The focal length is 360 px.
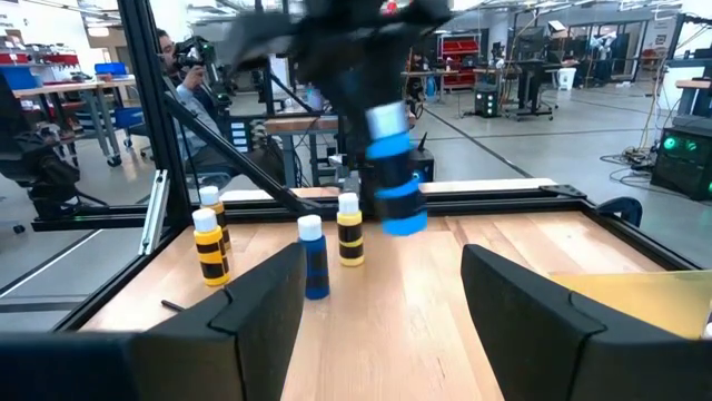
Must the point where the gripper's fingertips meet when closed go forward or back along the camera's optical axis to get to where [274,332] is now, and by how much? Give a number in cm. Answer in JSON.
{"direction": "back", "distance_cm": 3.4}

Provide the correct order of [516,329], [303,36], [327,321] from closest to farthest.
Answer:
[516,329], [303,36], [327,321]

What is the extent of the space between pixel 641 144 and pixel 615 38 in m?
1.865

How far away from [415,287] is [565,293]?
390mm

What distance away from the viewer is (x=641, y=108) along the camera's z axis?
517.4 cm

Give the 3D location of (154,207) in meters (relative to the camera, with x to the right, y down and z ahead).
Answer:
(-0.335, 0.017, 0.602)

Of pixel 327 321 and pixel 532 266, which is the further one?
pixel 532 266

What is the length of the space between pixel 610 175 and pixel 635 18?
9.700ft

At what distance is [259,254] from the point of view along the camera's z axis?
0.551 m

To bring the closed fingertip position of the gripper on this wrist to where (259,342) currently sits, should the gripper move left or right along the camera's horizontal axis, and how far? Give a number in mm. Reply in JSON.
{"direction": "left", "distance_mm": 28}

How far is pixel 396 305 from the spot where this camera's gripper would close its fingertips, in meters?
0.330

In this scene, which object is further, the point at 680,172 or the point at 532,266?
the point at 680,172

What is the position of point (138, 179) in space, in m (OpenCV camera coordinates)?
(-2.182, -0.177, 3.634)

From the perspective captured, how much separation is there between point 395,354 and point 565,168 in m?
3.758

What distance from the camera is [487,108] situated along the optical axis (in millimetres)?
5602

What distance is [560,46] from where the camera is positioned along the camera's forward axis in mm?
5064

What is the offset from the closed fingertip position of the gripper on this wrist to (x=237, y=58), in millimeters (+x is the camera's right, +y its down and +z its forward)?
(-82, -104, 112)

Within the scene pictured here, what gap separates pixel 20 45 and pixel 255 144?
137.00 inches

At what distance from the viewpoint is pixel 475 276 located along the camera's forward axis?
0.096m

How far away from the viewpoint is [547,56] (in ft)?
16.825

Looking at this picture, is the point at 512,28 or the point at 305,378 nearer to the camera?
the point at 305,378

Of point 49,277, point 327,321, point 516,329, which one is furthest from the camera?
point 49,277

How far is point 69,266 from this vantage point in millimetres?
2218

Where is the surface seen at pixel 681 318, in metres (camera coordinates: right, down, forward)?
(0.311, 0.115, 0.341)

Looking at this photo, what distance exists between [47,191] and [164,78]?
31.9 centimetres

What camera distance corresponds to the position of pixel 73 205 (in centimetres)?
68.7

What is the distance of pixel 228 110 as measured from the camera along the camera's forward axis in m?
1.968
